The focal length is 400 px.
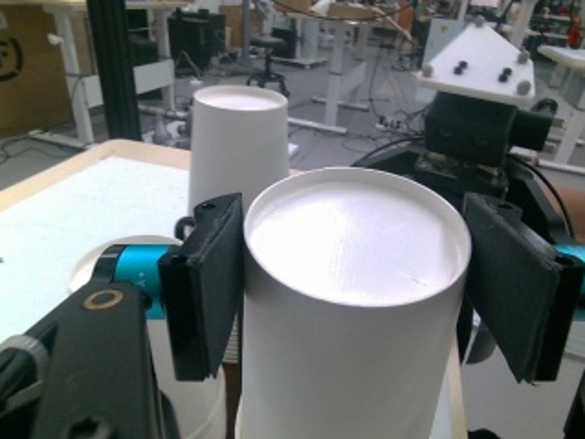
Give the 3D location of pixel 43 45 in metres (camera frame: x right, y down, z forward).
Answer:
(-1.374, -0.964, 2.271)

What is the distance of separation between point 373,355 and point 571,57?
9.521 feet

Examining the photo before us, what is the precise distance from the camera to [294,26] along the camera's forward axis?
14.179 feet

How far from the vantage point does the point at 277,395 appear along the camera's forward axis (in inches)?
3.74

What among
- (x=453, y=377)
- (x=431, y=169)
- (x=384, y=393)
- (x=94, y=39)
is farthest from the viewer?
(x=94, y=39)

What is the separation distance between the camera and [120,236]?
45.3 centimetres

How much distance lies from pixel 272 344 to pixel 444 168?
160mm

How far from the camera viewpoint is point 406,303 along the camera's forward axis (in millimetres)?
79

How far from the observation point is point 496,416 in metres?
0.961

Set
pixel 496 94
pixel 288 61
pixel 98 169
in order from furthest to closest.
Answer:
1. pixel 288 61
2. pixel 98 169
3. pixel 496 94

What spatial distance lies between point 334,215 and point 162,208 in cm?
44.5

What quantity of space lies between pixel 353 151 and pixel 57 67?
5.870 ft

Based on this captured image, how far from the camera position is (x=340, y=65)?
2566mm

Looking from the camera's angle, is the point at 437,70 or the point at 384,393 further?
the point at 437,70

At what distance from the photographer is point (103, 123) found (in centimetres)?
235.3

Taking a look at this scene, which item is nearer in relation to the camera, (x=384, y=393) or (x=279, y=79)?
(x=384, y=393)

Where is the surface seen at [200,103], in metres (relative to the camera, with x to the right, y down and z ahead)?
(-0.050, -0.064, 0.224)

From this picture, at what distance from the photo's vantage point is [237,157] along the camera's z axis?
0.227m

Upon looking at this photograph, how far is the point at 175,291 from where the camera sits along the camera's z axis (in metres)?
0.075

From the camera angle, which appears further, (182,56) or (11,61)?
(182,56)

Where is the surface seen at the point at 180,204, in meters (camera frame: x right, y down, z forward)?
(-0.143, -0.019, 0.522)

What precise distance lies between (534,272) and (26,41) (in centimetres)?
275.7

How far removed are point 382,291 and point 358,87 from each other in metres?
3.327
